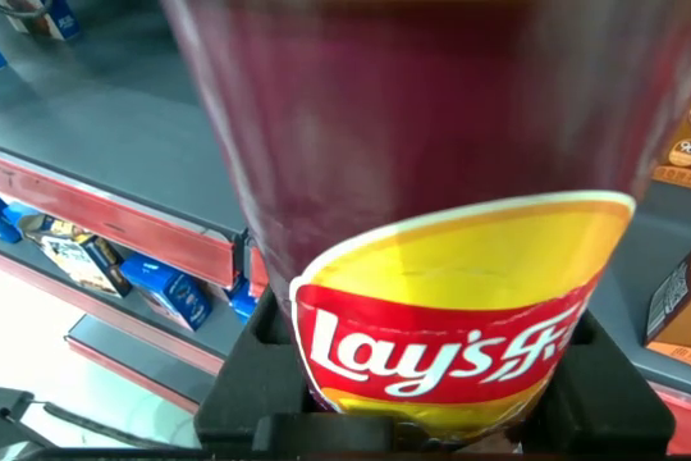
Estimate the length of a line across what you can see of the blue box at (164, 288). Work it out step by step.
Real span ~ 15.3 cm
Opposite edges: (121, 265), (209, 313)
Span in the image = sqrt((209 - 121)**2 + (313 - 265)**2) = 100 px
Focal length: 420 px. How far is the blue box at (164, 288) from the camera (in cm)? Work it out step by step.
Depth = focal length * real span / span in the image = 420 * 15.3 / 100 = 64.3 cm
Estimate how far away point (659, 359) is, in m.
0.231
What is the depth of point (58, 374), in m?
1.160
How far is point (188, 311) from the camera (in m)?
0.677
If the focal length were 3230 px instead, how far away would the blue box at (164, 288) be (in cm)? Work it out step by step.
Depth = focal length * real span / span in the image = 3230 * 15.3 / 100 = 494.2 cm
